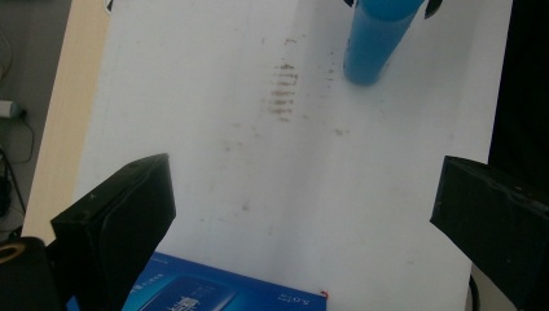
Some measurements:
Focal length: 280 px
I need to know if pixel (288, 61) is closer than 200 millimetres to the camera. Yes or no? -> No.
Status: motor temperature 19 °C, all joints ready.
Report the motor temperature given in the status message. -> 19 °C
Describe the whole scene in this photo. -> A white surface with some brown smudges lies below the camera, with a light wood strip along its left side. A blue, cup-like object is near the top and part of a dark blue printed box shows at the bottom. Two black gripper fingers reach in from the left and right.
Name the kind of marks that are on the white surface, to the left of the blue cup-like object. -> brown smudges
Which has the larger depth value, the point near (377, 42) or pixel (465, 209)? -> The point near (377, 42).
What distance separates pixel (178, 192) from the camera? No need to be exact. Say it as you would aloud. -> Three hundred fifty-eight millimetres.
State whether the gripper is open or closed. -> The gripper is open.
